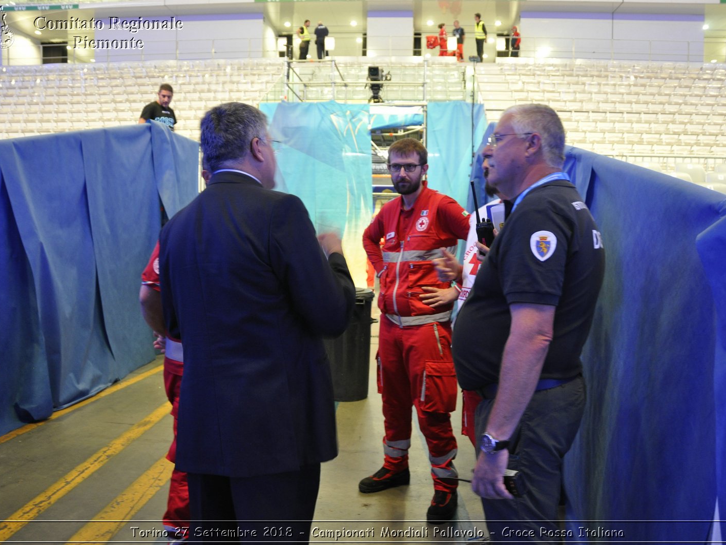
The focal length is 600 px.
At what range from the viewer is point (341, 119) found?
12.2 metres

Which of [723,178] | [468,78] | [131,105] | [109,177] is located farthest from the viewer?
[131,105]

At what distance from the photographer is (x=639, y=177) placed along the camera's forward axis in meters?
2.33

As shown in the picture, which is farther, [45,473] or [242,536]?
[45,473]

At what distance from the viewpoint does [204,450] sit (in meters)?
1.84

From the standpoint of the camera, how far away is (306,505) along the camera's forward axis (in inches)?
75.8

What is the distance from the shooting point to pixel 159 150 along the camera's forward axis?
22.9 ft

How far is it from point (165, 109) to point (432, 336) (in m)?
6.86

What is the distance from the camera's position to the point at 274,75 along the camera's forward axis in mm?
20064

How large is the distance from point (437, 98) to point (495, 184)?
1523cm

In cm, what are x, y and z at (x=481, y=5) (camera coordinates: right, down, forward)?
(531, -1192, 2684)

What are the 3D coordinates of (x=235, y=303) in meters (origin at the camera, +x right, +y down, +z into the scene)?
(-0.38, 0.09, 1.81)

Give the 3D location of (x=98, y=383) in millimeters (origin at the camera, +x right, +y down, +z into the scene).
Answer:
(-2490, 1041, 5744)

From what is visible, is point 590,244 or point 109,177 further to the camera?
point 109,177

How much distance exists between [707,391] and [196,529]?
5.21 ft

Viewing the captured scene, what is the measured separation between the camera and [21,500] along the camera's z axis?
11.5ft

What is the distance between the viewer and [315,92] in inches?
723

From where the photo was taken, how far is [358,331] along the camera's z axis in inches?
217

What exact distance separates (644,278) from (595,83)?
19.5m

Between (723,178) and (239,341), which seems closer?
(239,341)

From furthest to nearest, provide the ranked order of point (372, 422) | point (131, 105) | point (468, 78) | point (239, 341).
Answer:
point (131, 105) > point (468, 78) > point (372, 422) > point (239, 341)

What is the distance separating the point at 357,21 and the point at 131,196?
24.8 m

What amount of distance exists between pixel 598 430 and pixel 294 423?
1443 millimetres
